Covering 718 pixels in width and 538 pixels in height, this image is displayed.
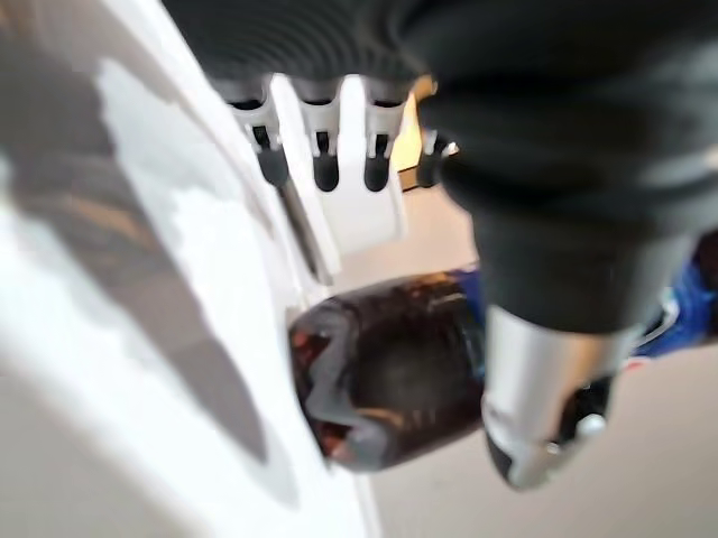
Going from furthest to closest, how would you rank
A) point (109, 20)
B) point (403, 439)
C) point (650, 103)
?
point (403, 439) > point (109, 20) > point (650, 103)

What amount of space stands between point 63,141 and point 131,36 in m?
0.062

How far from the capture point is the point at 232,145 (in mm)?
182

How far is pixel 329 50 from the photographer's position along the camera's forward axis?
6.8 centimetres

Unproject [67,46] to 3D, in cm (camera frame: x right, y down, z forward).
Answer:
(-6.1, -5.0, 7.3)

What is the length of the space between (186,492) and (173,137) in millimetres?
100

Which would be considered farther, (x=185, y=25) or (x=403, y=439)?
(x=403, y=439)

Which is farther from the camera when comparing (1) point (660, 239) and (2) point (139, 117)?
(2) point (139, 117)

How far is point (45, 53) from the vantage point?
0.066 meters

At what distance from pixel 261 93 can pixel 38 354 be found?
3.73 inches

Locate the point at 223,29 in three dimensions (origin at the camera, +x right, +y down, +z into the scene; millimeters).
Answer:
(-27, -49, 67)

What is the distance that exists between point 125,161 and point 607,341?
0.110m

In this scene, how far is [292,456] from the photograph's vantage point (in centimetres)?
13.0

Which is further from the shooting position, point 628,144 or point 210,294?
point 210,294

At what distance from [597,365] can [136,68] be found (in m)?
0.139

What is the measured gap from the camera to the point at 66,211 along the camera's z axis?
60mm

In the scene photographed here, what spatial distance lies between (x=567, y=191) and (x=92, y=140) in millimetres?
90

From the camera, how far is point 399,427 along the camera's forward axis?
138mm

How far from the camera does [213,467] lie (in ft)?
0.261

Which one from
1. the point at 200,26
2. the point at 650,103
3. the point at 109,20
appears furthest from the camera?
the point at 109,20

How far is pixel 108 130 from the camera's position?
7.9 cm

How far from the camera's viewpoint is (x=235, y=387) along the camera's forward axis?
0.101 meters

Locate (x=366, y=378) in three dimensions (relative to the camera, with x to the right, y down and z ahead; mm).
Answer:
(1, 36, 139)
